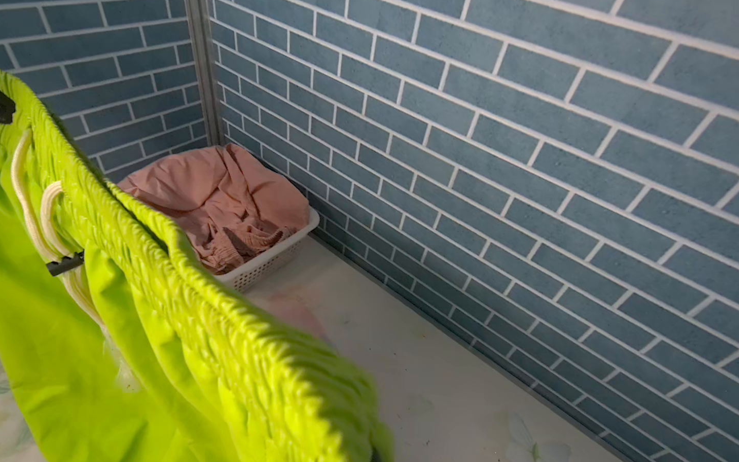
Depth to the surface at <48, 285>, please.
I'd say 24.9 cm.

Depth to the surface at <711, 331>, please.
I'd say 46.0 cm.

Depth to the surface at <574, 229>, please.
I'd say 50.3 cm.

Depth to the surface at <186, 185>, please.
I'd say 75.9 cm.

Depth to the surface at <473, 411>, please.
I'd say 59.2 cm.

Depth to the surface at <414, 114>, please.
I'd say 56.8 cm.

